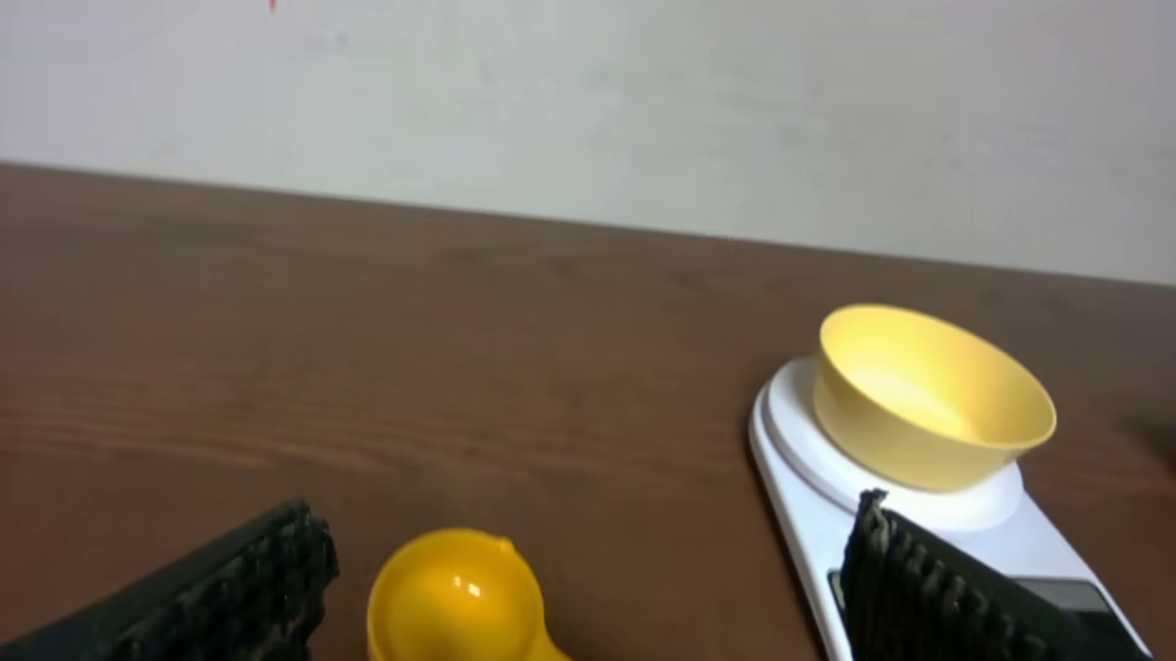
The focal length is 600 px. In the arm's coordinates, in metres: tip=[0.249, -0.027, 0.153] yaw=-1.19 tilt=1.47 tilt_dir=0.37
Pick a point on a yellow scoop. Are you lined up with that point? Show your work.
Yellow scoop: pixel (456, 597)
Spot straight below the gripper: below the picture
Offset right in the picture: about -0.033 m
Offset up in the picture: about 0.083 m
Picture right, in the arm's axes = (cos(yaw), sin(yaw)) = (cos(-1.19), sin(-1.19)) = (0.372, -0.928)
Picture up, in the arm's axes = (-sin(yaw), cos(yaw)) = (0.928, 0.372)
Move = offset right * picture right + offset up * picture up = -0.033 * (0.372, -0.928) + 0.083 * (0.928, 0.372) = (0.065, 0.061) m
New position = tip + move = (0.249, -0.027) + (0.065, 0.061) = (0.314, 0.034) m
Distance to move = sqrt(0.065^2 + 0.061^2) = 0.089 m
Lined up (within 0.02 m)? 0.089 >= 0.02, so no
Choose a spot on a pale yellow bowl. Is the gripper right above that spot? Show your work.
Pale yellow bowl: pixel (932, 397)
Spot straight below the gripper: below the picture
Offset right in the picture: about 0.219 m
Offset up in the picture: about 0.215 m
Picture right, in the arm's axes = (cos(yaw), sin(yaw)) = (cos(-1.19), sin(-1.19)) = (0.372, -0.928)
Picture up, in the arm's axes = (-sin(yaw), cos(yaw)) = (0.928, 0.372)
Move = offset right * picture right + offset up * picture up = 0.219 * (0.372, -0.928) + 0.215 * (0.928, 0.372) = (0.281, -0.123) m
New position = tip + move = (0.249, -0.027) + (0.281, -0.123) = (0.530, -0.150) m
Distance to move = sqrt(0.281^2 + (-0.123)^2) = 0.307 m
Lined up (within 0.02 m)? 0.307 >= 0.02, so no
